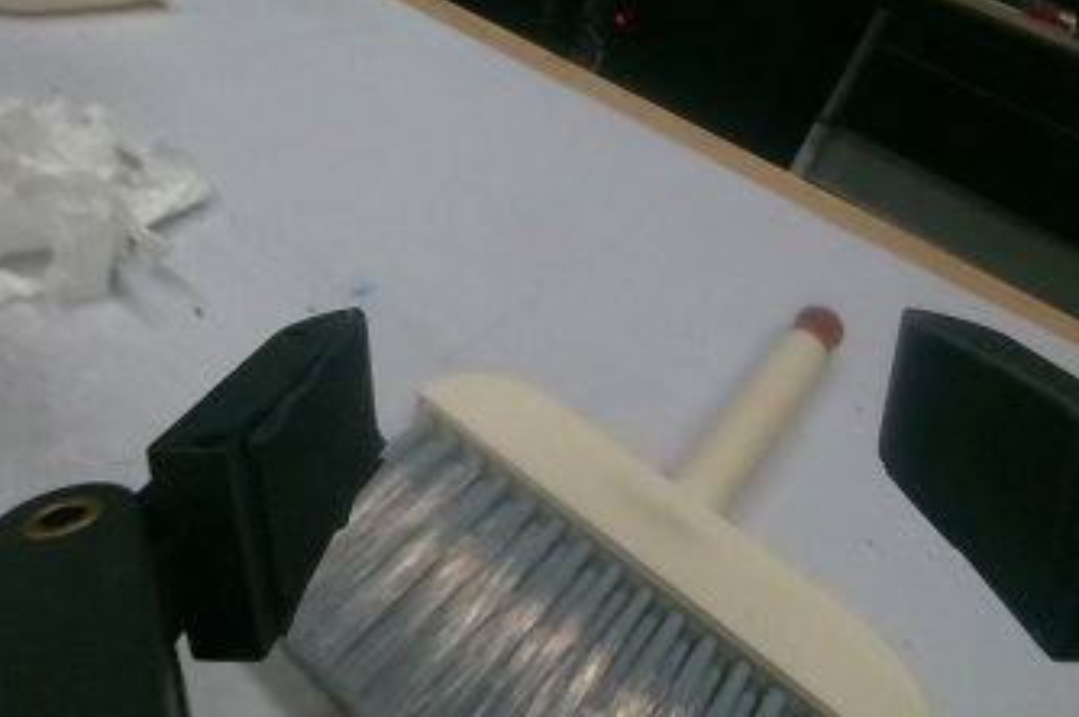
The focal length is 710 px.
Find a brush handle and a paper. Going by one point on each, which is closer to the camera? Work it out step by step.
Brush handle: pixel (715, 469), depth ≈ 24.3 cm
Paper: pixel (20, 176), depth ≈ 21.7 cm
Depths: 21.7 < 24.3
Closer: paper
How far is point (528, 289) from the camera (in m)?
0.296
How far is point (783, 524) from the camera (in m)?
0.235
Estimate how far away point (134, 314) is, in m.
0.224
